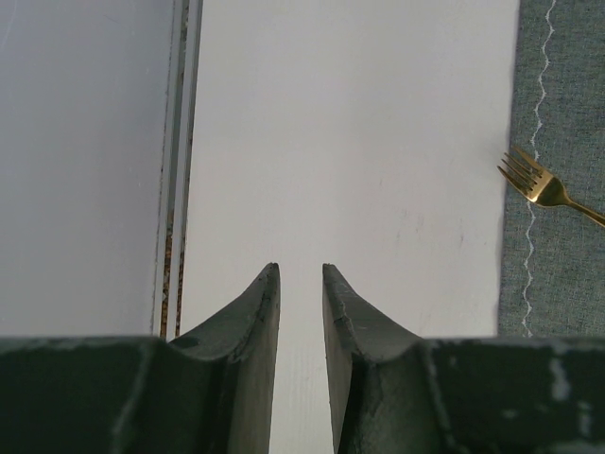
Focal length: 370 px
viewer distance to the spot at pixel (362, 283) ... 31.4 centimetres
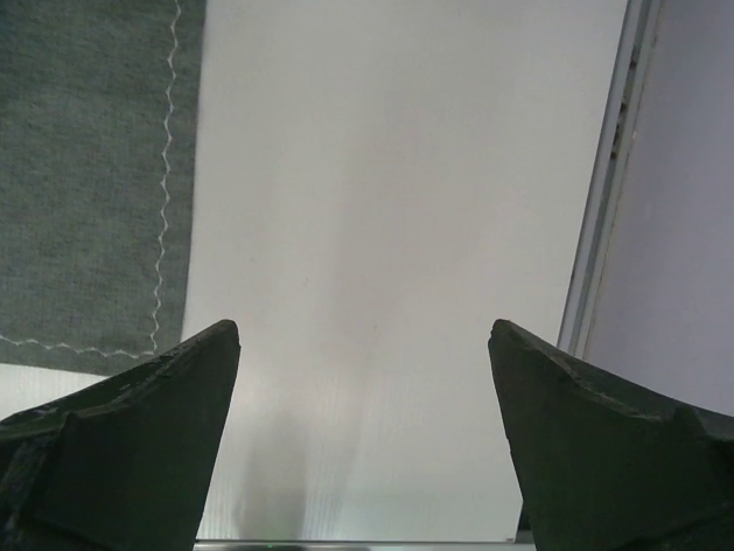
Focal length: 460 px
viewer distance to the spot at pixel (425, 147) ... 37.7 centimetres
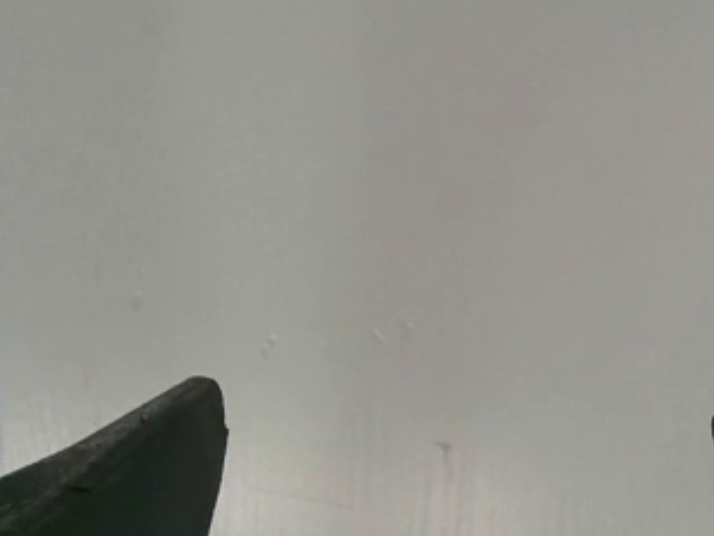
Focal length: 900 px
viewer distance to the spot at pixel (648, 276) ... 30.0 centimetres
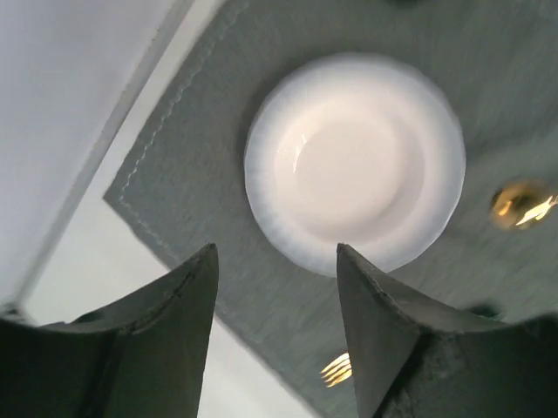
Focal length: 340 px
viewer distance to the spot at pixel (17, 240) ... 50.6 centimetres
